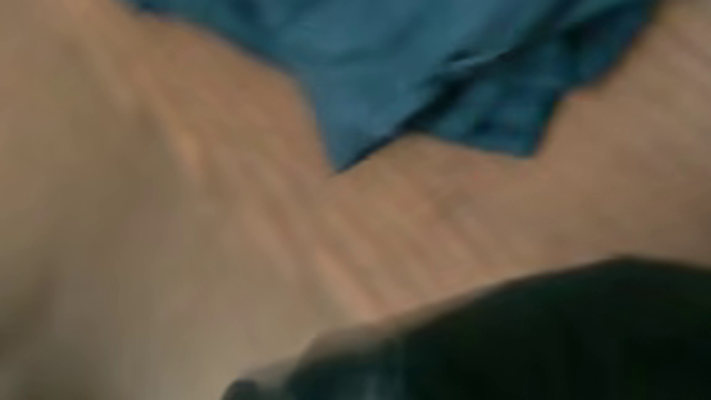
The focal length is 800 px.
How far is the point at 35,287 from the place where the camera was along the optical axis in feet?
1.289

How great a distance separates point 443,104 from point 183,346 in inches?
6.32

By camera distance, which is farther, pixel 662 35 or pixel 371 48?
pixel 662 35

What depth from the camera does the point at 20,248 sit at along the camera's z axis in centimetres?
40.3

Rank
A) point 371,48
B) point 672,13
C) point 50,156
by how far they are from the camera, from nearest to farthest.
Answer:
point 371,48 → point 672,13 → point 50,156

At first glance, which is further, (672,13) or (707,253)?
(672,13)

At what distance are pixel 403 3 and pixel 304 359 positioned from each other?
159 mm

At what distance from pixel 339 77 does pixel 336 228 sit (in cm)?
7.4

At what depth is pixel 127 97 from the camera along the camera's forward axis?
1.398 feet

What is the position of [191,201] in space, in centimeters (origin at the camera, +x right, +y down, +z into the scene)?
(-8.2, 0.0, 39.6)

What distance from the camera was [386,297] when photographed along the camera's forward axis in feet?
1.181

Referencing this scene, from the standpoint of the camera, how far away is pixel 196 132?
1.346ft

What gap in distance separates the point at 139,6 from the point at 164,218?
12.8 cm

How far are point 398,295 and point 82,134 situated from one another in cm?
19.3

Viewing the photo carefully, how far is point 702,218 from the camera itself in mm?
348

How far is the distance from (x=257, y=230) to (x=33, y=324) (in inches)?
4.71

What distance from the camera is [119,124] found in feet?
1.377

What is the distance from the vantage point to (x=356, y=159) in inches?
14.74

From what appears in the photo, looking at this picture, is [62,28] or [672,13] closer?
[672,13]

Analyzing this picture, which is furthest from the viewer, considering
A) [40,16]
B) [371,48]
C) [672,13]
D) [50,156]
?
[40,16]

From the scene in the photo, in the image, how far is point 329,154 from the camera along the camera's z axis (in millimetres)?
377

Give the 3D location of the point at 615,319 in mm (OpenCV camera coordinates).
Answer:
(104, 47, 331)

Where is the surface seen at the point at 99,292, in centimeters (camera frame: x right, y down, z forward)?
(-12.4, 4.5, 38.6)
